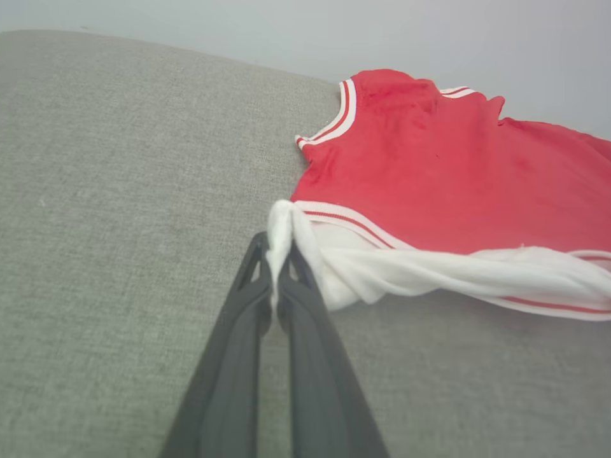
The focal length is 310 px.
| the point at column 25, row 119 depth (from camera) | 19.4cm. |
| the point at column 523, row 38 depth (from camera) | 46.8cm. |
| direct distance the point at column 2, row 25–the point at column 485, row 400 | 77.1cm. |
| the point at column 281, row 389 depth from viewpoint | 12.8cm. |
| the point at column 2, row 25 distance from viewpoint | 44.5cm. |
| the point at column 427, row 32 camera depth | 46.4cm. |
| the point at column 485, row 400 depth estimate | 14.8cm. |
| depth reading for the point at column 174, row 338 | 13.0cm. |
